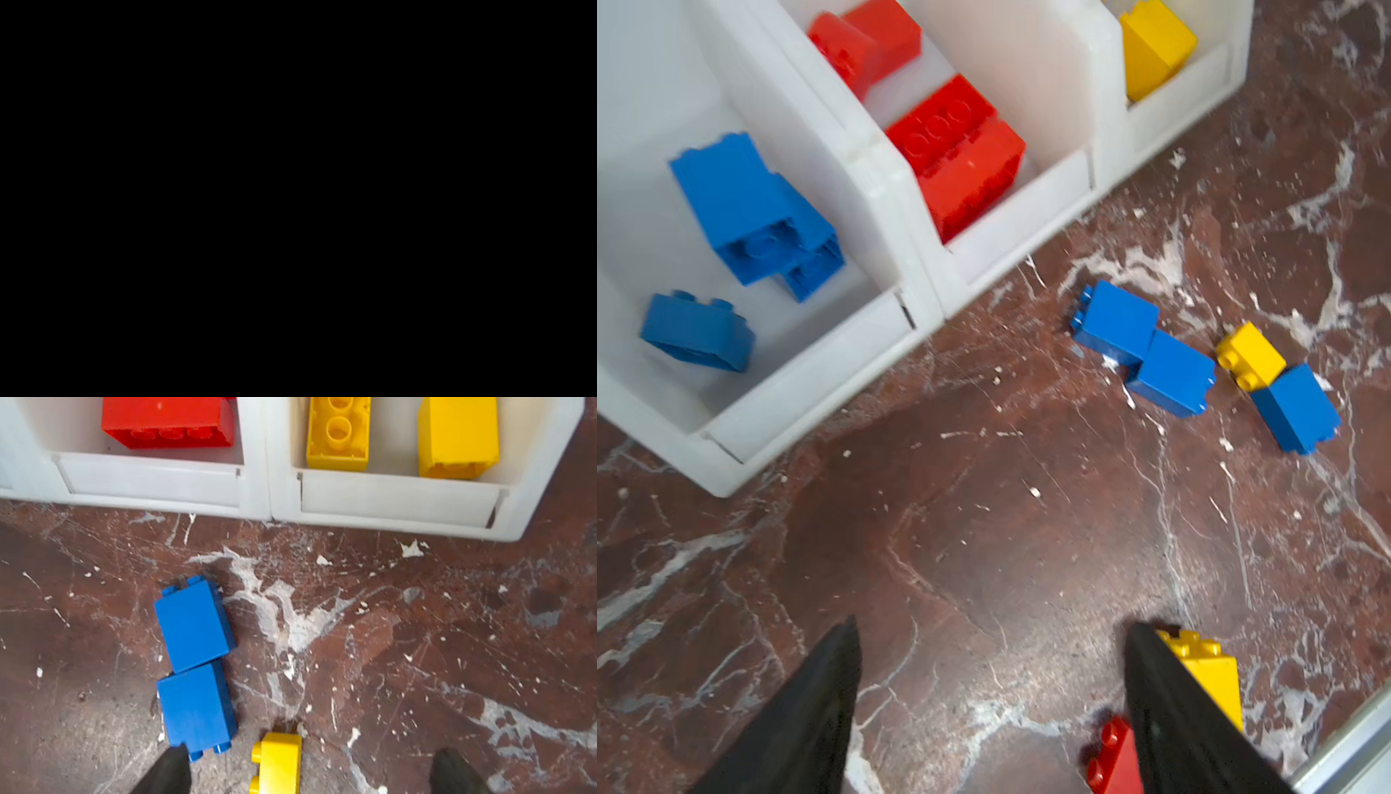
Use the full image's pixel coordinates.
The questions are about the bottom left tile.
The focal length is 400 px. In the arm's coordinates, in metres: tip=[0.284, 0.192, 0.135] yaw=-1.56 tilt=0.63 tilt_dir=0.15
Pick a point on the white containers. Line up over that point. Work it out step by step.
White containers: pixel (151, 477)
Where the gripper would land: (326, 671)
Gap right in the image: about -0.083 m
Gap up in the image: about 0.093 m
Image right, in the arm's axes = (cos(yaw), sin(yaw)) = (cos(-1.56), sin(-1.56)) = (0.011, -1.000)
Image up, in the arm's axes = (-sin(yaw), cos(yaw)) = (1.000, 0.011)
Move = gap right * image right + gap up * image up = -0.083 * (0.011, -1.000) + 0.093 * (1.000, 0.011) = (0.092, 0.084) m
Goal = tip + move = (0.284, 0.192) + (0.092, 0.084) = (0.376, 0.276) m
Distance to move = sqrt(0.092^2 + 0.084^2) = 0.125 m
Lined up already (within 0.02 m)? 0.125 >= 0.02, so no
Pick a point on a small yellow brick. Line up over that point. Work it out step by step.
Small yellow brick: pixel (277, 773)
Where the gripper would land: (326, 671)
Gap right in the image: about -0.025 m
Gap up in the image: about -0.044 m
Image right, in the arm's axes = (cos(yaw), sin(yaw)) = (cos(-1.56), sin(-1.56)) = (0.011, -1.000)
Image up, in the arm's axes = (-sin(yaw), cos(yaw)) = (1.000, 0.011)
Move = gap right * image right + gap up * image up = -0.025 * (0.011, -1.000) + (-0.044) * (1.000, 0.011) = (-0.044, 0.025) m
Goal = tip + move = (0.284, 0.192) + (-0.044, 0.025) = (0.240, 0.217) m
Distance to move = sqrt((-0.044)^2 + 0.025^2) = 0.051 m
Lined up already (within 0.02 m)? 0.051 >= 0.02, so no
